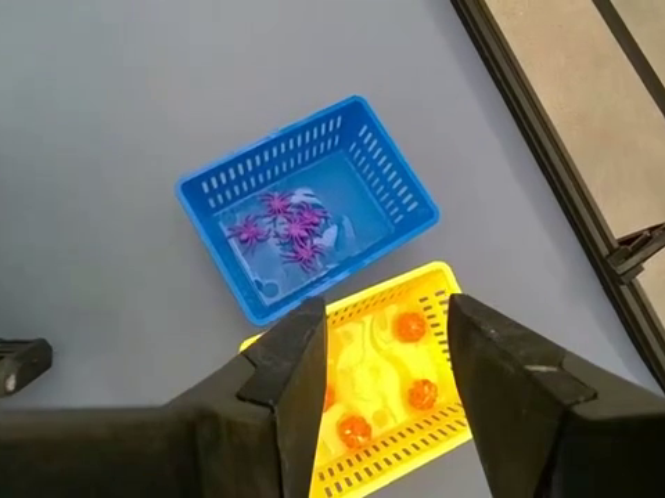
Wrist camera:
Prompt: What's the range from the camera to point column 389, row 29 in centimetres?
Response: 41.7

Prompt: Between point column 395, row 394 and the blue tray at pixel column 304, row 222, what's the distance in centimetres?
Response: 15.0

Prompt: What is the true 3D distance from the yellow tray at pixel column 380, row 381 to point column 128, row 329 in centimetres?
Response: 18.8

